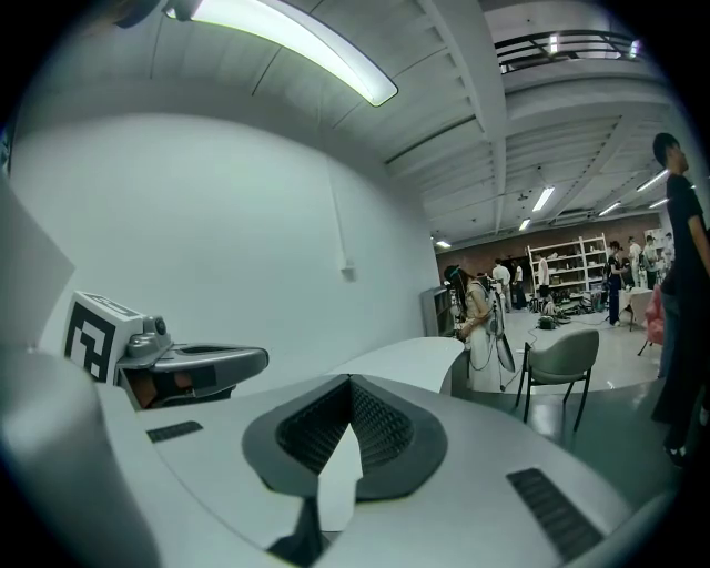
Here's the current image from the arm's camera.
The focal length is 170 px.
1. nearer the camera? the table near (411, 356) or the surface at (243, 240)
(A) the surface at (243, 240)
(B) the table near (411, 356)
(A) the surface at (243, 240)
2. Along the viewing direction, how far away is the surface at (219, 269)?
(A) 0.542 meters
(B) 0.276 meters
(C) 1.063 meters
(A) 0.542 meters
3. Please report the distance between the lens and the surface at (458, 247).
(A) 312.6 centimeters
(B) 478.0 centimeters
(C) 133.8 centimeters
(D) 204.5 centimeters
(B) 478.0 centimeters
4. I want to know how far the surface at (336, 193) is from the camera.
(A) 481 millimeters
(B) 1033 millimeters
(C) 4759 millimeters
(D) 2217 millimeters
(B) 1033 millimeters
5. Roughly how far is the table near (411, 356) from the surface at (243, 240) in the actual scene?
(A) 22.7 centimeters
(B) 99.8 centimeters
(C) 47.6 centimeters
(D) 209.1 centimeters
(B) 99.8 centimeters
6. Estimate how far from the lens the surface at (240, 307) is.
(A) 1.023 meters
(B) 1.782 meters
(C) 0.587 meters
(C) 0.587 meters
